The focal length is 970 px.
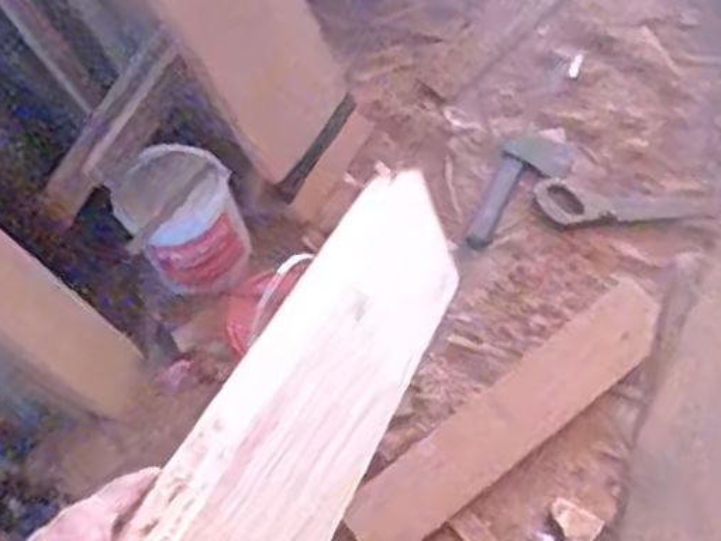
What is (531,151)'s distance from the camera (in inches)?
66.28

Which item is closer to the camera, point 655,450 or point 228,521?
point 228,521

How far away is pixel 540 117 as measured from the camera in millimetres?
1713

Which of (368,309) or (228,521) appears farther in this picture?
(368,309)

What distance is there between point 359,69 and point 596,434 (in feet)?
2.723

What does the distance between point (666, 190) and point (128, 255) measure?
0.860 metres

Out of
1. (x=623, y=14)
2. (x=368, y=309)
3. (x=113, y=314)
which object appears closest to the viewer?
(x=368, y=309)

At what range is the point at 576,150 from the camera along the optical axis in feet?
5.443

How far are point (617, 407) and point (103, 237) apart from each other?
0.813 m

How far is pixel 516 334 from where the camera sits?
1351mm

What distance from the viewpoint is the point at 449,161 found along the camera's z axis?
170.8 centimetres

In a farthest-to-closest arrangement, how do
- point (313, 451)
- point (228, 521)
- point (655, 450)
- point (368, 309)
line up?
point (655, 450), point (368, 309), point (313, 451), point (228, 521)

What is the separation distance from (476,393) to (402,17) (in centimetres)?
81.7

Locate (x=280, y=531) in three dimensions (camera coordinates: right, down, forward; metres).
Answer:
(-0.047, 0.155, 0.578)

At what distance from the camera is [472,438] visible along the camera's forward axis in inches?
54.90

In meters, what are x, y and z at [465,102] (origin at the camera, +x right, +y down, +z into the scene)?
(0.191, -0.306, 1.770)

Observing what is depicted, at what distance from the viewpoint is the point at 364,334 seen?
69.3 cm

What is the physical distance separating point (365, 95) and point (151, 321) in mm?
594

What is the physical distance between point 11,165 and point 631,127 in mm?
996

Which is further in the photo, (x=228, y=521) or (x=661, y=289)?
(x=661, y=289)

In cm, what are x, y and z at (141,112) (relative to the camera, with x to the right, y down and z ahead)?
(-33.2, -24.0, 147.5)

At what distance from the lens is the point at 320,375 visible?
63.9 cm

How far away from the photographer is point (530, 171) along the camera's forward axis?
65.65 inches
